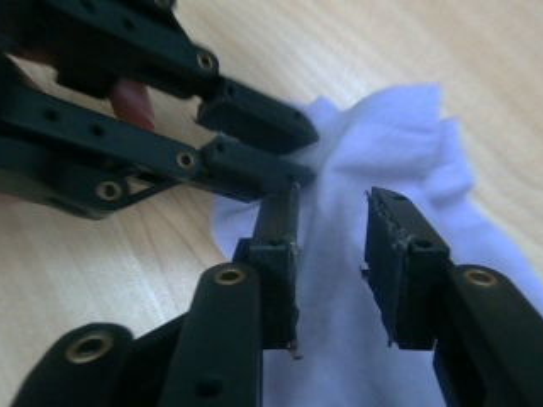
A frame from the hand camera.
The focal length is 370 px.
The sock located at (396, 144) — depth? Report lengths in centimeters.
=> about 10.1 cm
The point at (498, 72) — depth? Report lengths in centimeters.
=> about 15.4 cm
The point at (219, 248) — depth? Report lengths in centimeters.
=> about 14.4 cm
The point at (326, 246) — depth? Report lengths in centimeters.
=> about 11.5 cm
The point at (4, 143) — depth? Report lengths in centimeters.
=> about 8.2 cm
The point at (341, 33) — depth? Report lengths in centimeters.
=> about 17.1 cm
